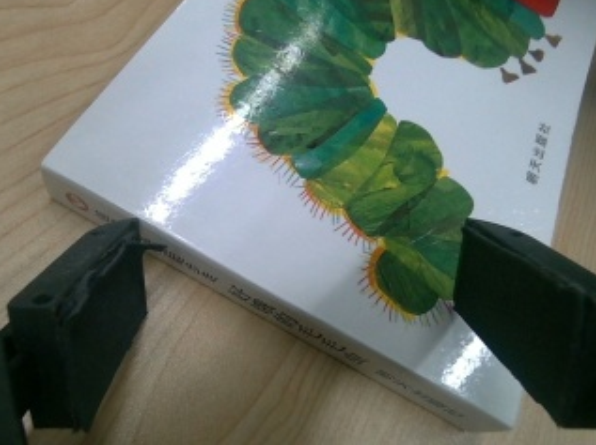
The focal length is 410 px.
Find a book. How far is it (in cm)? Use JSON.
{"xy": [314, 124], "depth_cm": 10.7}
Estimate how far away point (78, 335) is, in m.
0.062
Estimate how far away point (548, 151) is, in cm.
13.2
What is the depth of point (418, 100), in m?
0.123
